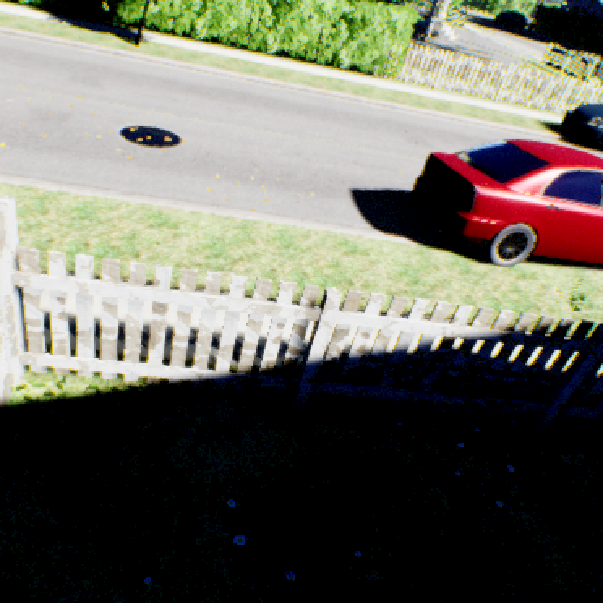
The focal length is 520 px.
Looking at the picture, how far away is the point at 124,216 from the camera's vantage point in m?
6.75

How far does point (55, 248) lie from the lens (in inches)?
228

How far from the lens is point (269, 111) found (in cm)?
1264

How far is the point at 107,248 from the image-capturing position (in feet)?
19.8

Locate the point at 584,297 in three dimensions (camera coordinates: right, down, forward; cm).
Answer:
(403, -6, 772)

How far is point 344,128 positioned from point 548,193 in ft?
20.7

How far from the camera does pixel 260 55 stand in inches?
687

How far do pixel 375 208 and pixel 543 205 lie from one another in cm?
267

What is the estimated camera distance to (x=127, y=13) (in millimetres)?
16579

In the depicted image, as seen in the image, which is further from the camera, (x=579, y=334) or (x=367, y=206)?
(x=367, y=206)

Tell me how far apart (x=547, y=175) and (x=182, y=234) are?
17.1 ft

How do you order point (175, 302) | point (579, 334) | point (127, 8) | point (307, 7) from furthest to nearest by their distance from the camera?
point (307, 7) → point (127, 8) → point (579, 334) → point (175, 302)

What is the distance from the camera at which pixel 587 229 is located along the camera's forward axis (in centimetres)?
798

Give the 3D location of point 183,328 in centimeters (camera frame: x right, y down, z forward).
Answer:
(-98, 22, 424)

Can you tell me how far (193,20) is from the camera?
16931 mm

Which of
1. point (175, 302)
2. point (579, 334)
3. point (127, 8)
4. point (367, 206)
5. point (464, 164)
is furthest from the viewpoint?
point (127, 8)

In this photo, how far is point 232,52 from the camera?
667 inches

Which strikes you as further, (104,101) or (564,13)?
(564,13)

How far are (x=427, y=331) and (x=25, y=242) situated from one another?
4.52 meters

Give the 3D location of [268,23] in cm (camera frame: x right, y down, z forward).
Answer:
(-116, -928, 1727)

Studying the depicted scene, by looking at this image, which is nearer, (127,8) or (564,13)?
(127,8)

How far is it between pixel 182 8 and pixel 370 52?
21.4 feet

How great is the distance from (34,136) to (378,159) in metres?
6.80
